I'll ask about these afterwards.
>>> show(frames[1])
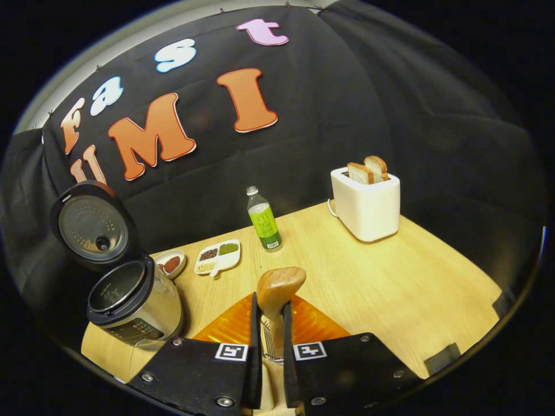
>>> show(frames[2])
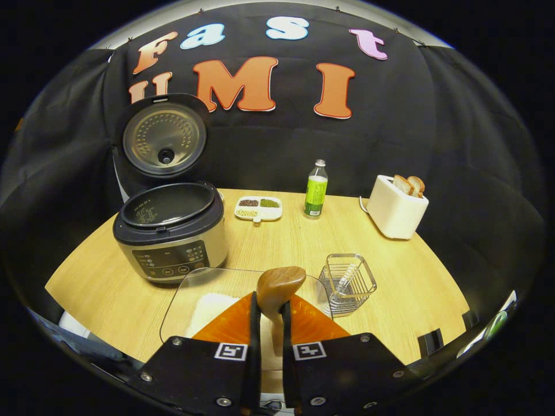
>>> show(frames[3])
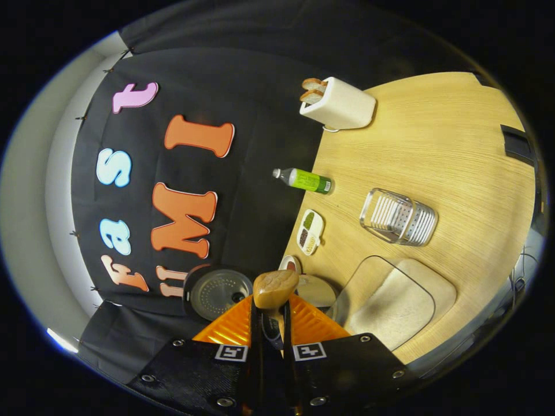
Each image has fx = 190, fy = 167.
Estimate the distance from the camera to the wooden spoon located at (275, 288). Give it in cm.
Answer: The depth of the wooden spoon located at (275, 288) is 10.8 cm.
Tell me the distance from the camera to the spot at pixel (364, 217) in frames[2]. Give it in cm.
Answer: Relative to the camera, the spot at pixel (364, 217) in frames[2] sits at a depth of 64.2 cm.
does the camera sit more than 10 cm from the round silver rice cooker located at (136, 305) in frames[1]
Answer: Yep.
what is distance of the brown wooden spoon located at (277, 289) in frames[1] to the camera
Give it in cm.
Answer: From the lens, the brown wooden spoon located at (277, 289) in frames[1] is about 10.5 cm away.
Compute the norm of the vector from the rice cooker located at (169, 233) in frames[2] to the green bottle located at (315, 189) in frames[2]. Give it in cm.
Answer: The vector from the rice cooker located at (169, 233) in frames[2] to the green bottle located at (315, 189) in frames[2] has a length of 43.8 cm.
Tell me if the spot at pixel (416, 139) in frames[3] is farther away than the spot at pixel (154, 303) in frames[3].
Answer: Nope.
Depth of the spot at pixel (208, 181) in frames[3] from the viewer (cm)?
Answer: From where the picture was taken, the spot at pixel (208, 181) in frames[3] is about 74.7 cm away.
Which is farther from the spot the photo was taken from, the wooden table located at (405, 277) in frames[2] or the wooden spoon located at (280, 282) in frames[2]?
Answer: Checking the wooden table located at (405, 277) in frames[2] against the wooden spoon located at (280, 282) in frames[2], the farther from the camera turns out to be the wooden table.
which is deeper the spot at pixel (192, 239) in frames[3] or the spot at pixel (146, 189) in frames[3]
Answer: Seen from the camera, of the spot at pixel (192, 239) in frames[3] and the spot at pixel (146, 189) in frames[3] the further one is the spot at pixel (192, 239) in frames[3].
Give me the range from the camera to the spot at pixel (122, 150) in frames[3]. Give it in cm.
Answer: The camera is separated from the spot at pixel (122, 150) in frames[3] by 59.6 cm.
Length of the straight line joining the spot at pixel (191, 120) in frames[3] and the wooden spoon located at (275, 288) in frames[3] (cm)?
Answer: Taking depth into account, the spot at pixel (191, 120) in frames[3] and the wooden spoon located at (275, 288) in frames[3] are 80.0 cm apart.
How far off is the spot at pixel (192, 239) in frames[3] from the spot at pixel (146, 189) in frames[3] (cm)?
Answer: A string stretched from the spot at pixel (146, 189) in frames[3] to the spot at pixel (192, 239) in frames[3] would measure 36.4 cm.
